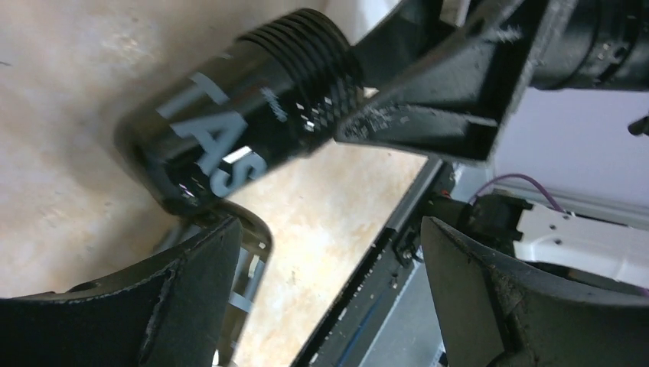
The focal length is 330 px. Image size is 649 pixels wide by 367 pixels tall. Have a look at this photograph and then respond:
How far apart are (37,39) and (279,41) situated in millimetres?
119

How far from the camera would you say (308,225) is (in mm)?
345

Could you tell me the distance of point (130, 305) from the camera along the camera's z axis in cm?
6.8

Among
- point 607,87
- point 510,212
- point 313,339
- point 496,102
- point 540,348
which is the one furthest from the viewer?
point 510,212

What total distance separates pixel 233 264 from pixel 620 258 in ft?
1.41

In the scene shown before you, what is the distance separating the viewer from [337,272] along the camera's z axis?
405 millimetres

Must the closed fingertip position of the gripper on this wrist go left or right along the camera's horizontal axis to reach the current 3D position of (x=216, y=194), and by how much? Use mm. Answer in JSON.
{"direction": "left", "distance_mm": 62}

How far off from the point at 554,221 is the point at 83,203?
48.5cm

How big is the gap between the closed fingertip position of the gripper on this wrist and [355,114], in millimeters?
58

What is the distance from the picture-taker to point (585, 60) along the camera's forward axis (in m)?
0.18

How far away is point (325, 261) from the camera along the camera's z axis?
0.38m

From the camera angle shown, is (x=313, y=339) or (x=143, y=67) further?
(x=313, y=339)

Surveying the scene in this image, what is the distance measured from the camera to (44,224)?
17.9 centimetres

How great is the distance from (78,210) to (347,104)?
171mm

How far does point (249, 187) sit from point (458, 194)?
1.588ft

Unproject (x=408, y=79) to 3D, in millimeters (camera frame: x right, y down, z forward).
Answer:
(37, -50, 158)

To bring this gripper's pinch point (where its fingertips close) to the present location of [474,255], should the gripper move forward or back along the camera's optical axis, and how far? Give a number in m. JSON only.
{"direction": "back", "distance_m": 0.051}

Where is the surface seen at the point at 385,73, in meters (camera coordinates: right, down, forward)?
(0.041, -0.082, 0.244)

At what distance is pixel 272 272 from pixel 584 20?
0.967ft

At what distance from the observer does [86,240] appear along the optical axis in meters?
0.20

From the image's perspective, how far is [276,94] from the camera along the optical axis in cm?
17.9

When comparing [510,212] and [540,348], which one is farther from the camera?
[510,212]

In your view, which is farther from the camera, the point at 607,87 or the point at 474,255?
the point at 607,87

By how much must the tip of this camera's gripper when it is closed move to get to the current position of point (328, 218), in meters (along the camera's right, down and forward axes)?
(-0.001, 0.019, 0.218)

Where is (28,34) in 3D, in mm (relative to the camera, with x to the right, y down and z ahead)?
(-146, -72, 158)

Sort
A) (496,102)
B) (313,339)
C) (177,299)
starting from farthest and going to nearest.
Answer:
(313,339)
(496,102)
(177,299)

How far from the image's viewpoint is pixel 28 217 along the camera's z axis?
17.3 cm
